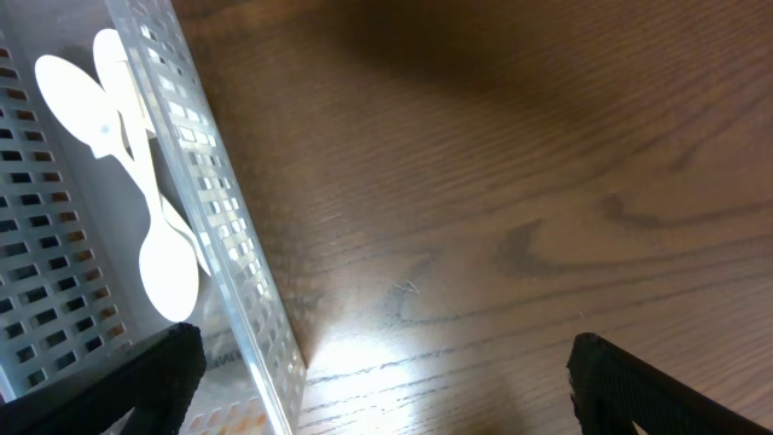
The white spoon at pixel column 76, row 98 closer than 0.2 m to the fingertips? No
